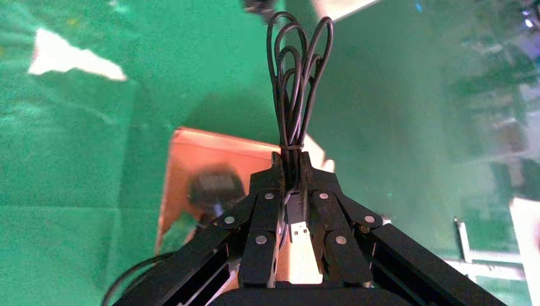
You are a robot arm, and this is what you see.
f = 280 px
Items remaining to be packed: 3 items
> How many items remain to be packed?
3 items
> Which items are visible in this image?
A black gripper, a bundled black cable, an orange-brown box-like item with a dark object in it, and some blurred pale objects are visible.
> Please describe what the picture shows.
The picture shows a black gripper holding a looped, tied bundle of dark cable above a green surface, with an orange-brown box-like item and other blurred objects in the background.
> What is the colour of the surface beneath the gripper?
Green
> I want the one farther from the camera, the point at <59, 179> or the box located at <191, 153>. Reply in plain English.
Comparing the box located at <191, 153> and the point at <59, 179>, the more distant object is the box located at <191, 153>.
